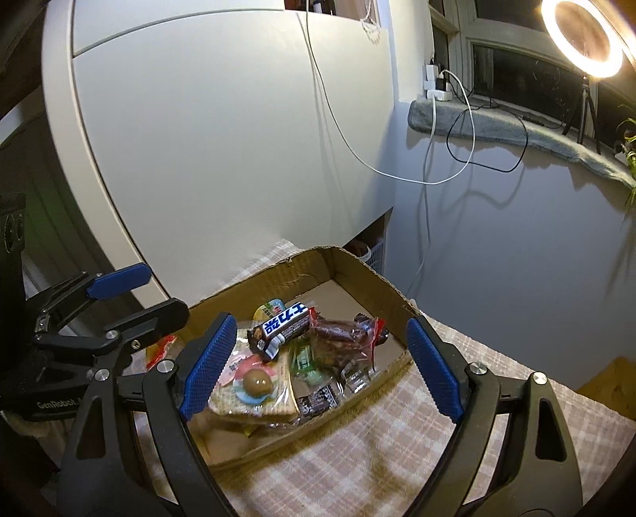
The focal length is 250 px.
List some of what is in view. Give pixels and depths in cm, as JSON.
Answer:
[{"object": "dark red packet", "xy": [342, 338], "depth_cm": 20.8}, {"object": "checked tablecloth", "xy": [358, 449], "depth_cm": 16.9}, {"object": "blue-and-white chocolate bar", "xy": [282, 328], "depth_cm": 22.2}, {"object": "brown egg-shaped sweet", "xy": [257, 383], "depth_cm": 17.7}, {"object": "open cardboard box", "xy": [358, 271], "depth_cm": 28.2}]

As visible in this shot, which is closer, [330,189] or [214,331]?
[214,331]

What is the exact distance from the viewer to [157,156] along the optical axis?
0.23 metres

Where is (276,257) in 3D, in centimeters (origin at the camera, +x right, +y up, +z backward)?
(-7.0, -0.8, -38.6)

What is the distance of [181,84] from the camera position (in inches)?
8.28

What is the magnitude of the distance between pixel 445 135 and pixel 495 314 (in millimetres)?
550

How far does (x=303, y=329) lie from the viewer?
232 millimetres

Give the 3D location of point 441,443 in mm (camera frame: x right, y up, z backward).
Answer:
(115, -181, -157)

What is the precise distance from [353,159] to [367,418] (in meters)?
0.47

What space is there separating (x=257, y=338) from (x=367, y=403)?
126mm

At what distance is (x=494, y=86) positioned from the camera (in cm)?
75.8

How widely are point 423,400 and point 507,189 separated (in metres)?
0.50

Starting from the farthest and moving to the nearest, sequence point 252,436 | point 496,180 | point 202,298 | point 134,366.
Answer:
point 496,180, point 202,298, point 134,366, point 252,436

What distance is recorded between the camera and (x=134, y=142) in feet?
0.66

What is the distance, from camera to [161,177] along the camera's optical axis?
24.8 cm

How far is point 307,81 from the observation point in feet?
1.10

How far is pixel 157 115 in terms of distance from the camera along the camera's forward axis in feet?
0.68

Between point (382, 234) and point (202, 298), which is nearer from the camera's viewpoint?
point (202, 298)
